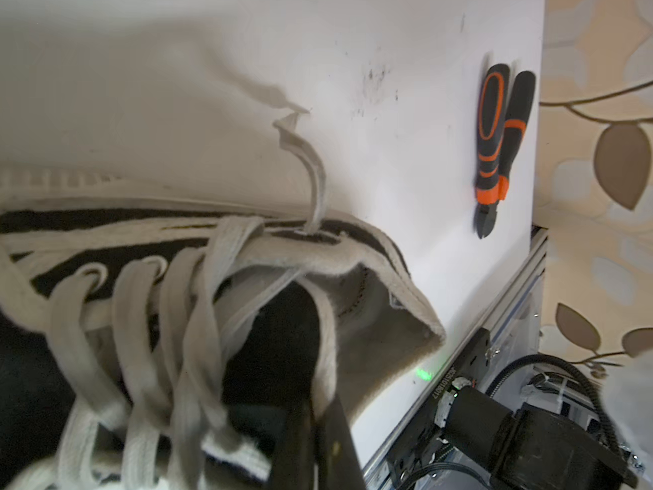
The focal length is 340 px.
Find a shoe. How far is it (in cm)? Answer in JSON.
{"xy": [18, 280], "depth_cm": 8.5}
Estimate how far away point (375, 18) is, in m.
0.20
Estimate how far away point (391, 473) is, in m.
0.34
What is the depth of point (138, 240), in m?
0.10
